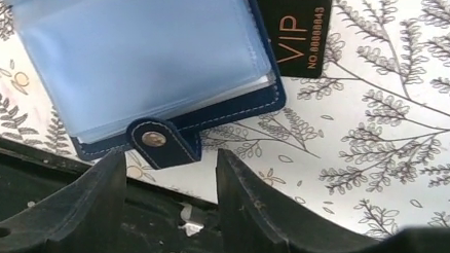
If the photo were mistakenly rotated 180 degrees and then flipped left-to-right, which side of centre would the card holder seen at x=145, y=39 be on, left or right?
Left.
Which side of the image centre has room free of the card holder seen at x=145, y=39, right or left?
Right.
